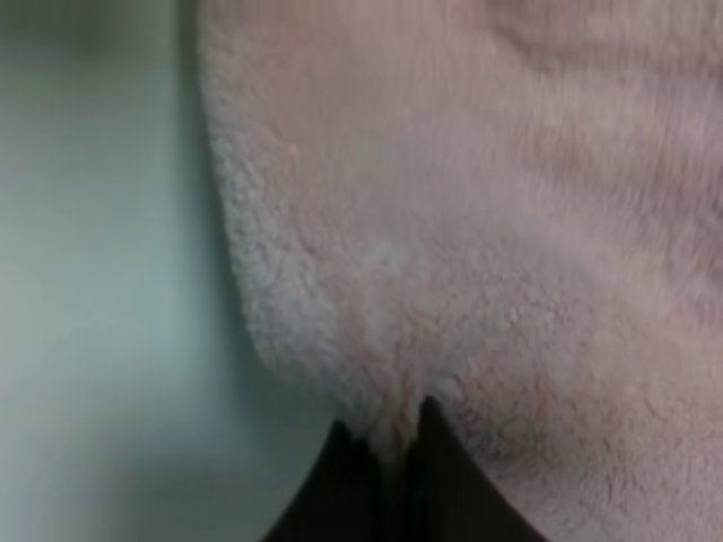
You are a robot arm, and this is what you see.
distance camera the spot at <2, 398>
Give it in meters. 0.164 m.
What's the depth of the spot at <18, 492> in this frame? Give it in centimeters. 17.1 cm.
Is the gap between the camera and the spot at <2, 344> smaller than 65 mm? No.
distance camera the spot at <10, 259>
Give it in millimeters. 159 mm.
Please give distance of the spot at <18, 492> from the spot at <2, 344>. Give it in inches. 1.5 in.
